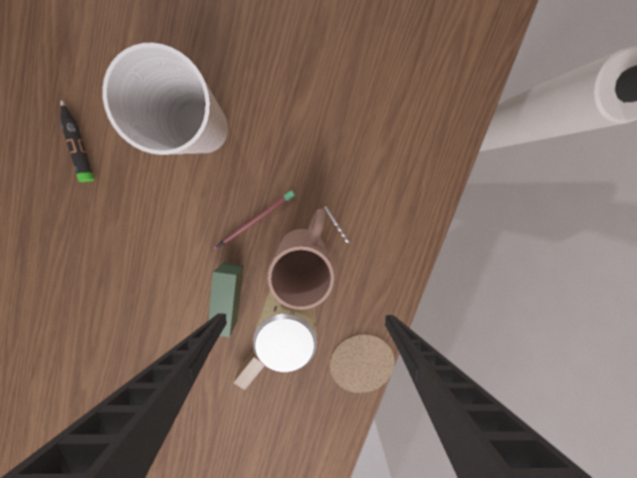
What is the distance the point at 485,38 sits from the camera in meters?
0.35

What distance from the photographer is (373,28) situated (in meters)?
0.34

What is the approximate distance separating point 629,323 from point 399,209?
40.3 cm

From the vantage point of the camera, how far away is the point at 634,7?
1140 mm

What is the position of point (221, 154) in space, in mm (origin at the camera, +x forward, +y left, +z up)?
(360, 127, 110)

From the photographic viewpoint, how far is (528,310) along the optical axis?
59.5 centimetres

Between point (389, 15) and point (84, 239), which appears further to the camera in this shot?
point (84, 239)

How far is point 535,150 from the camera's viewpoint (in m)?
0.70

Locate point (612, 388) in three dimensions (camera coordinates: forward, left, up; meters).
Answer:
(0.420, -0.448, -0.228)

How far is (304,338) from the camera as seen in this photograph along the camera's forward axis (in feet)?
0.93

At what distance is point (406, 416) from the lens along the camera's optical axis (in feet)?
2.99

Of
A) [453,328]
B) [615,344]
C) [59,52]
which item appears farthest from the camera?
[453,328]

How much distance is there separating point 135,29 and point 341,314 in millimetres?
448

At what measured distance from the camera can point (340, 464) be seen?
0.46 metres

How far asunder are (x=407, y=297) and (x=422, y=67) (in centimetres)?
31.1

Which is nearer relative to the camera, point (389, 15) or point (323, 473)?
point (389, 15)

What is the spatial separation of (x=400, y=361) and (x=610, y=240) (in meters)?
0.76
